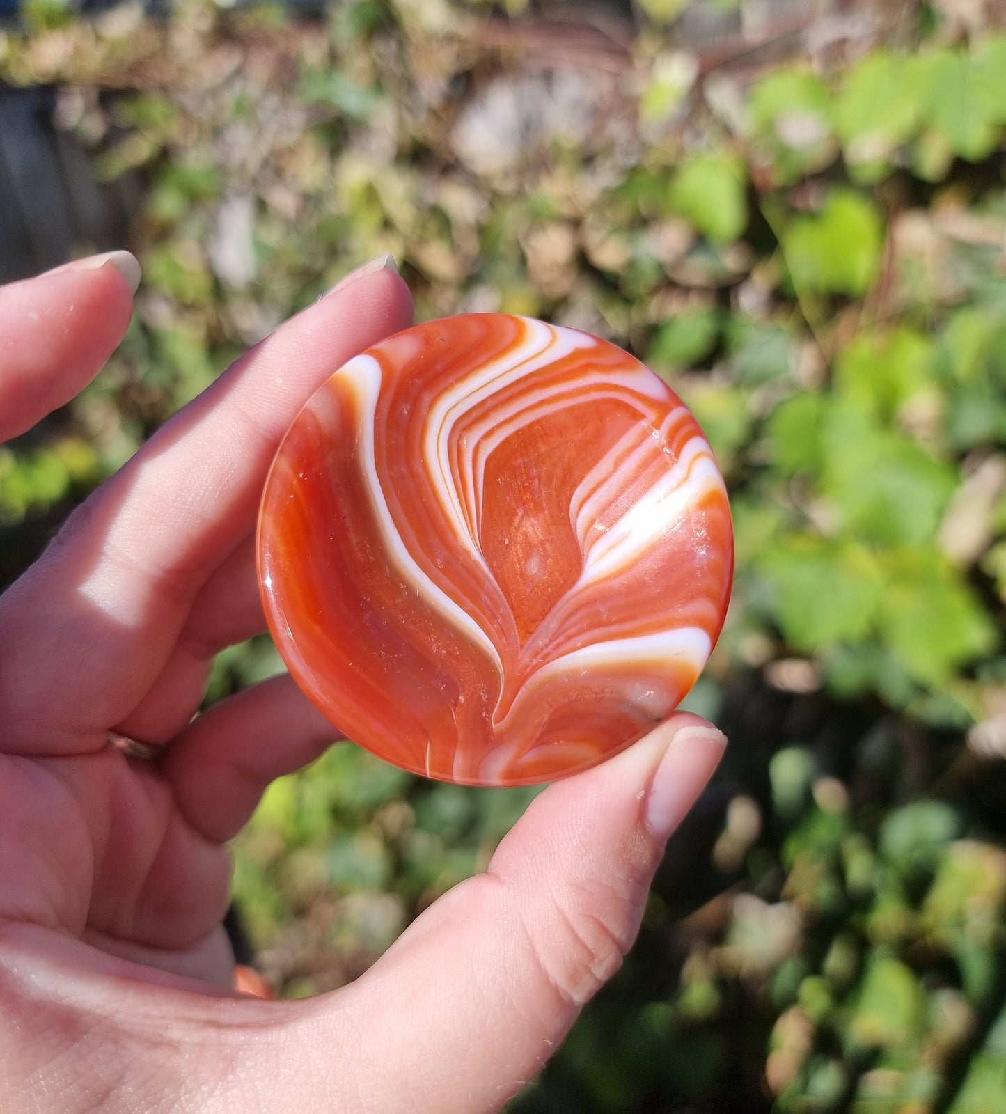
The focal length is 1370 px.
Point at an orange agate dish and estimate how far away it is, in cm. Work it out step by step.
Position in the image: (496, 551)
Edge pixels: (262, 514), (729, 584)
Apparent span = √((729 - 262)² + (584 - 514)²) = 472 px
Physical span ≈ 5.5 cm
Distance from the camera = focal length × physical span / apparent span = 1370 × 5.5 / 472 = 16.0 cm
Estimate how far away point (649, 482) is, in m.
0.162
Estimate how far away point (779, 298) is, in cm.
21.5
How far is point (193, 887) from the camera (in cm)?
19.2
